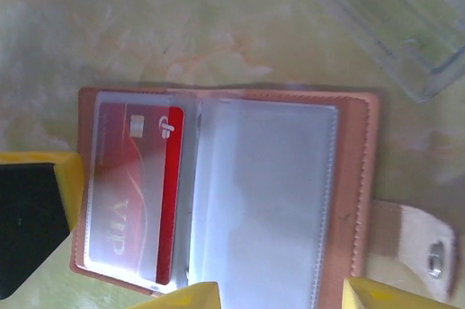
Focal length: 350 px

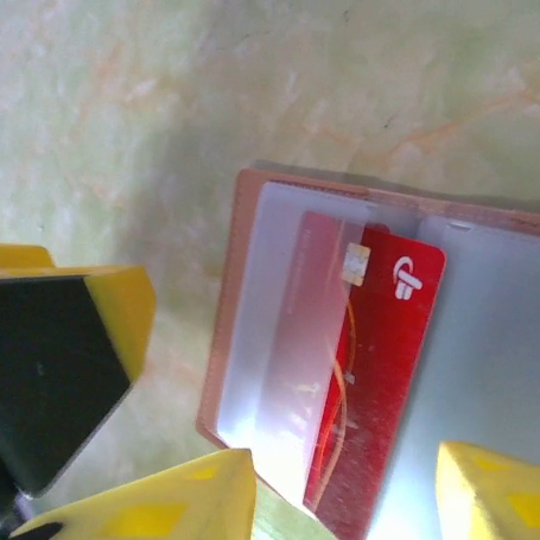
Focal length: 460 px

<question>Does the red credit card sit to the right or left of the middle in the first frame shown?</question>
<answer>Left</answer>
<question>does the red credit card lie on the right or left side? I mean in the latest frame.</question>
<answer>Right</answer>
